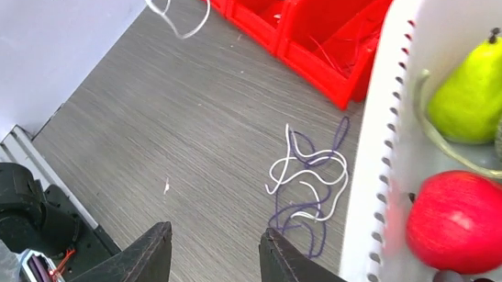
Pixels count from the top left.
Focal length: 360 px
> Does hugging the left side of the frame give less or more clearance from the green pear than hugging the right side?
more
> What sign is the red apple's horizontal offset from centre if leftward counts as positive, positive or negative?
negative
